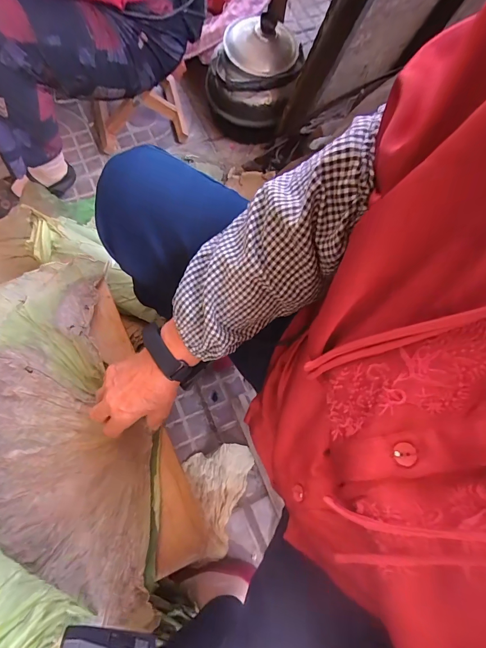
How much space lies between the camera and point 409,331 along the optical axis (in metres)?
0.208

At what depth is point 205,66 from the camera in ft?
3.811

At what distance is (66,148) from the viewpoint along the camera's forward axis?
1.011 meters

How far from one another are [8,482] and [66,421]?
0.340ft

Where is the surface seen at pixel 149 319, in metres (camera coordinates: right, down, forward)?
(-0.193, -0.007, 0.704)

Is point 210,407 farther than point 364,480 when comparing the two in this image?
Yes

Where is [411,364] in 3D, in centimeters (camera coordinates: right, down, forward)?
(9.7, 2.5, 20.9)

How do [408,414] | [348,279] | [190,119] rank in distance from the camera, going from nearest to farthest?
[408,414] < [348,279] < [190,119]

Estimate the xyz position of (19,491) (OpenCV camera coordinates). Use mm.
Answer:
(-295, 222, 421)

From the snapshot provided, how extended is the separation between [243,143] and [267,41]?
22.9 cm

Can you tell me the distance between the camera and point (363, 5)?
70.9 centimetres

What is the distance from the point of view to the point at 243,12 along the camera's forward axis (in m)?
1.058

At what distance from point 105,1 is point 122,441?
783 millimetres

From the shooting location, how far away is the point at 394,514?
19.8 cm

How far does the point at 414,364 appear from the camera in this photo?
0.679ft

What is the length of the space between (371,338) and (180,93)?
1.121 metres

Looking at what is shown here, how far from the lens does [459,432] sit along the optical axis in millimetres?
185

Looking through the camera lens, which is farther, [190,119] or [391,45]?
[190,119]

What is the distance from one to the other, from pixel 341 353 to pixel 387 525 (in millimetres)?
108

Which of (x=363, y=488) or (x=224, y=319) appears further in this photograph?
(x=224, y=319)

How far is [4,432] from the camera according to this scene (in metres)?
0.448

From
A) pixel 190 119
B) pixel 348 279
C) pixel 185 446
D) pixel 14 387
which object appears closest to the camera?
pixel 348 279
